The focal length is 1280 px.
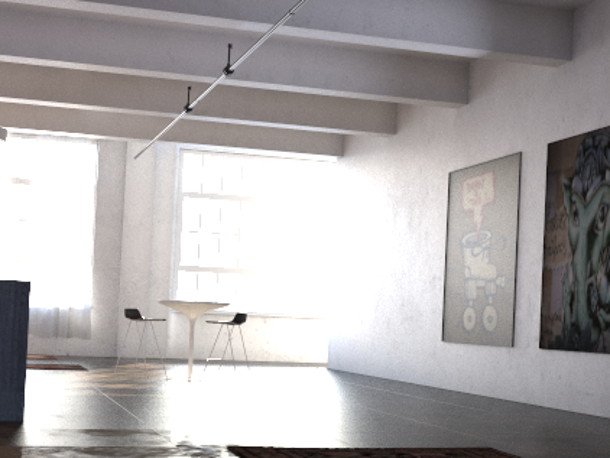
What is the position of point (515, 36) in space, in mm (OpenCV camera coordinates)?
(2058, -1885, 12512)

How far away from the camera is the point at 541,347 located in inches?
506

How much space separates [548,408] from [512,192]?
2.61m

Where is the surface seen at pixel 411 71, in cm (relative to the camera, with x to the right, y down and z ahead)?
(127, -187, 1533)

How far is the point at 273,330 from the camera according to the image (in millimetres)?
23593

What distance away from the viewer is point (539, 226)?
13.1 meters

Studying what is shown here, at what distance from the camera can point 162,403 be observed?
11192mm

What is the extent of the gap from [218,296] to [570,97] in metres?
11.9

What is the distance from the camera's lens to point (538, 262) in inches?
516

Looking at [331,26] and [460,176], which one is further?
[460,176]

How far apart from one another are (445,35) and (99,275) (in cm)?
1182

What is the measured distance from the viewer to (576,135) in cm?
1243

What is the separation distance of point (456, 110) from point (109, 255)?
8911mm

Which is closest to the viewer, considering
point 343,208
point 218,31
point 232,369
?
point 218,31

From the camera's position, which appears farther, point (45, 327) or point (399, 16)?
point (45, 327)

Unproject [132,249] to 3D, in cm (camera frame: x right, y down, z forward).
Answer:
(-297, 37, 2279)

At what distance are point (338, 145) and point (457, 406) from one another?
941cm

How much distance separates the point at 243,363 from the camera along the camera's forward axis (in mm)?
21997

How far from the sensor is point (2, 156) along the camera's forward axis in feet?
73.9

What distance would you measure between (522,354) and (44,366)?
288 inches

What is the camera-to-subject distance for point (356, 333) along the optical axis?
19622 mm

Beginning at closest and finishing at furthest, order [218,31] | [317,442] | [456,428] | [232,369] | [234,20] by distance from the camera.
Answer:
[317,442] < [456,428] < [234,20] < [218,31] < [232,369]

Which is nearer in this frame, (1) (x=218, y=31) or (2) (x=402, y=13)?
(2) (x=402, y=13)
